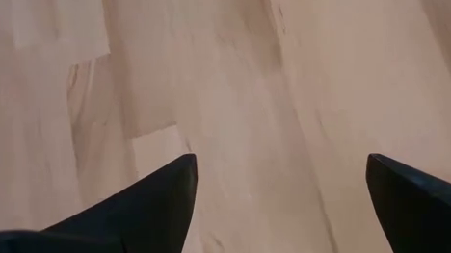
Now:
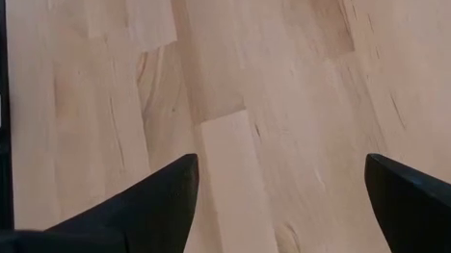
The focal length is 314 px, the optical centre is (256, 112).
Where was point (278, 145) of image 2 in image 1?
[209, 161]
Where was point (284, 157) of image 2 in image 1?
[214, 173]
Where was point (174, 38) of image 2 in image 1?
[107, 51]
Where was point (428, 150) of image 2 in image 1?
[349, 165]
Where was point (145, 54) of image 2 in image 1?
[76, 67]
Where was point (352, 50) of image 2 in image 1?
[280, 66]
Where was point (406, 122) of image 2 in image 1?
[330, 138]
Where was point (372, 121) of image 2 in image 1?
[299, 137]
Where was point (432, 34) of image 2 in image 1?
[355, 52]
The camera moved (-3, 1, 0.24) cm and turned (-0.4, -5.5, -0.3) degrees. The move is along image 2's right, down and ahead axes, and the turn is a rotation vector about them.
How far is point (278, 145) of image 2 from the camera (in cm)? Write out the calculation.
Same point in image 1: (209, 161)
Lens distortion: small
Without the rotation = (209, 161) rotated by (0.4, 5.5, 0.3) degrees = (239, 158)
Shift in x = 239 - 278 = -39 px
Pixels from centre = 239 - 256 = -17 px
Depth = (focal length · move right - pixels from centre · move ahead) / shift = (314 · (-3) - (-17) · 0.24) / (-39) = (-942 - (-4.08)) / (-39) = -937.92 / (-39) = 24.0 cm
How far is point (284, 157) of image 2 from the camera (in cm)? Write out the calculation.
Same point in image 1: (214, 173)
Lens distortion: small
Without the rotation = (214, 173) rotated by (0.4, 5.5, 0.3) degrees = (244, 170)
Shift in x = 244 - 284 = -40 px
Pixels from centre = 244 - 256 = -12 px
Depth = (focal length · move right - pixels from centre · move ahead) / shift = (314 · (-3) - (-12) · 0.24) / (-40) = (-942 - (-2.88)) / (-40) = -939.12 / (-40) = 23.5 cm
